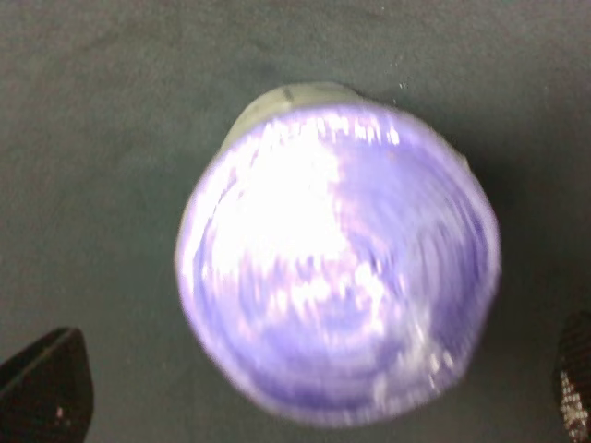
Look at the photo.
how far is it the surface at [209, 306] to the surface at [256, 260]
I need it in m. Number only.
0.013

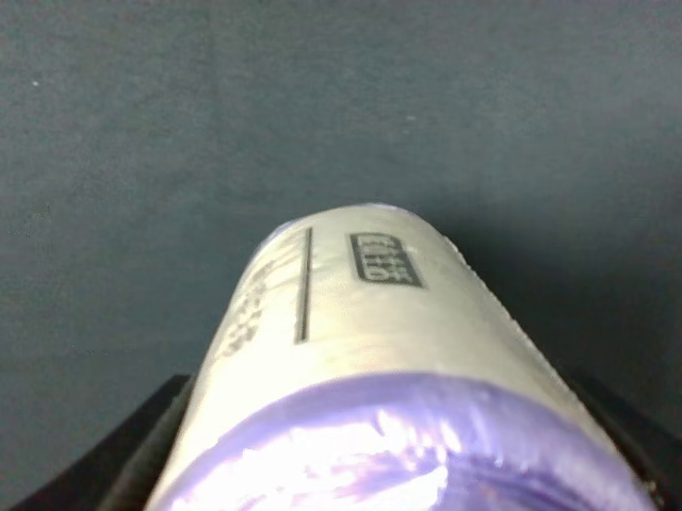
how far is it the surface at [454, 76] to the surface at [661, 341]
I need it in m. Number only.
0.158

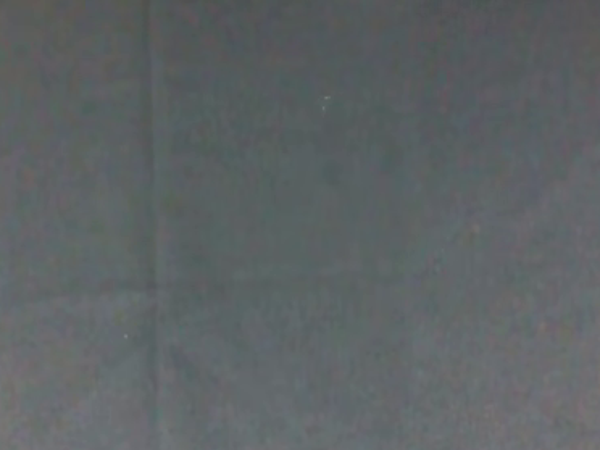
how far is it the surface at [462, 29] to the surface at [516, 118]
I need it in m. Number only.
0.059

